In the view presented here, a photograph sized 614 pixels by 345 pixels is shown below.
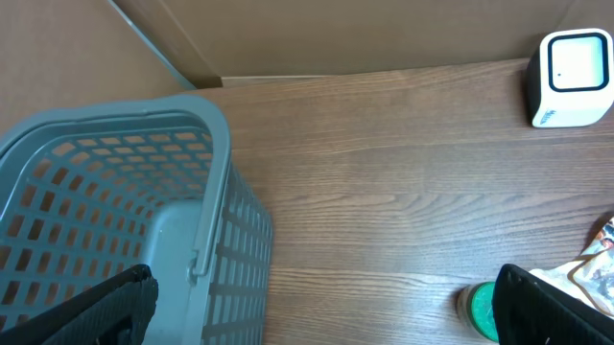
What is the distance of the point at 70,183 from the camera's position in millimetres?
391

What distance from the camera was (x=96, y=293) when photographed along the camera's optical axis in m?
0.069

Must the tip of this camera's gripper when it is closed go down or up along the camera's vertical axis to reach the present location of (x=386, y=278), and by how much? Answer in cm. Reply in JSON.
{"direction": "down", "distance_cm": 12.5}

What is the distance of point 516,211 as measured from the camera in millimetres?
460

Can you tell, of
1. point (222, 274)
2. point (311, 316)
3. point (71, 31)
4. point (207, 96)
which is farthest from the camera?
point (207, 96)

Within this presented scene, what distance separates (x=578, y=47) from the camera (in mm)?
445

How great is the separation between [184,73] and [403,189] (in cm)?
57.0

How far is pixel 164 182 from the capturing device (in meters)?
0.494

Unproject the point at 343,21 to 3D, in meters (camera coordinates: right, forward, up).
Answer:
(0.063, 0.541, 0.265)

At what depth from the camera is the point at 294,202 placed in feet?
1.798

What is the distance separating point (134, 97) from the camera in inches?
25.09

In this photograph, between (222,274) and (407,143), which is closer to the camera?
(222,274)

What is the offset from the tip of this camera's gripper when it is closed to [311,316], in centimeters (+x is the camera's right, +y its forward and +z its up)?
(0.6, 37.6, -18.4)

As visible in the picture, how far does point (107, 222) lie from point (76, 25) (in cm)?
33.8

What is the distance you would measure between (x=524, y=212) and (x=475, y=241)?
0.084 meters

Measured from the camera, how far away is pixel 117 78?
0.596m

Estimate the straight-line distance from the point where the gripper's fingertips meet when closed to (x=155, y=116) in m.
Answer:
0.280

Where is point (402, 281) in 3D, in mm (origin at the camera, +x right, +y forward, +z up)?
(140, 461, -160)

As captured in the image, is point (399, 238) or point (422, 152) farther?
point (422, 152)

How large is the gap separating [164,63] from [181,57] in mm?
50

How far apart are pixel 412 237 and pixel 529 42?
394 millimetres

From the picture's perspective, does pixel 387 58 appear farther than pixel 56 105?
Yes

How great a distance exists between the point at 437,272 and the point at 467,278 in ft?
0.131

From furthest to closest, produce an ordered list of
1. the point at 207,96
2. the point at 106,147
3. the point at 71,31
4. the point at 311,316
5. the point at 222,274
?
the point at 207,96 > the point at 71,31 > the point at 311,316 > the point at 106,147 > the point at 222,274

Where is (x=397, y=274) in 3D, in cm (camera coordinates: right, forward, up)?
(13.4, 46.6, -15.2)

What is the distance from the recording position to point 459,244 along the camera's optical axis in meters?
0.462

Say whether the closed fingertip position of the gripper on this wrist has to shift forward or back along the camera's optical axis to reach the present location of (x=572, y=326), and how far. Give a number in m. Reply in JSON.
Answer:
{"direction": "back", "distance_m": 0.031}
